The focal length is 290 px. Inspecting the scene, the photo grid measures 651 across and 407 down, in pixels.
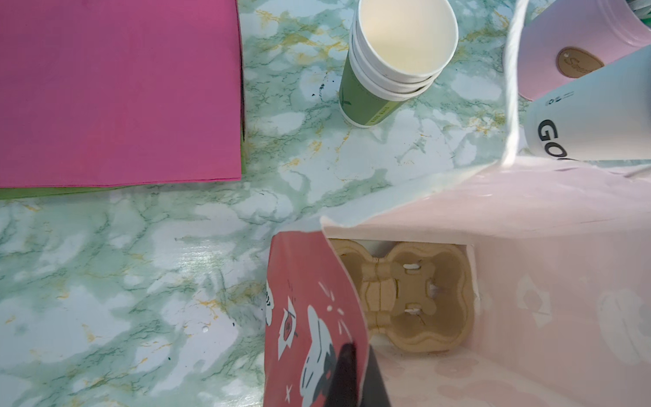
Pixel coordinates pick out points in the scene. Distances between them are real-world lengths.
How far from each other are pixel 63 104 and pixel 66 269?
0.460 ft

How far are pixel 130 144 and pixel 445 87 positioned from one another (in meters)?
0.38

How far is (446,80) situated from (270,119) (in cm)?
25.3

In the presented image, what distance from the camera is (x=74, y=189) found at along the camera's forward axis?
0.24 meters

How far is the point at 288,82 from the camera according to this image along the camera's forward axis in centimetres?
35.6

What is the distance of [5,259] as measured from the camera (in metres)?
0.28

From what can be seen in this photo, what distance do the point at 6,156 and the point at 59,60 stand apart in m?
0.09

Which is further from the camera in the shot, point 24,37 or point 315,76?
point 315,76

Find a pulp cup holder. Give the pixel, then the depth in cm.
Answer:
[411, 301], 27.3 cm

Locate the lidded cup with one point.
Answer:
(590, 108)

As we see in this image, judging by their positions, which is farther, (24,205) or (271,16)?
(271,16)

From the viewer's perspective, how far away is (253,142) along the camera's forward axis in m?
0.34

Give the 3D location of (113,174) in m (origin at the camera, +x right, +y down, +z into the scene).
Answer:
(-0.170, -0.023, 0.249)

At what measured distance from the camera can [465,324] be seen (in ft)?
0.84

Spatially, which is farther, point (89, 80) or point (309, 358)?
point (89, 80)

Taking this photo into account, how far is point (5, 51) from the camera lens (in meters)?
0.26

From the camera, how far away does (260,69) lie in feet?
1.15

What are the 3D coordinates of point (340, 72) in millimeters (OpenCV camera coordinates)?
(21, -158, 370)

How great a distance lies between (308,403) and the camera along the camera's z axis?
0.11 m
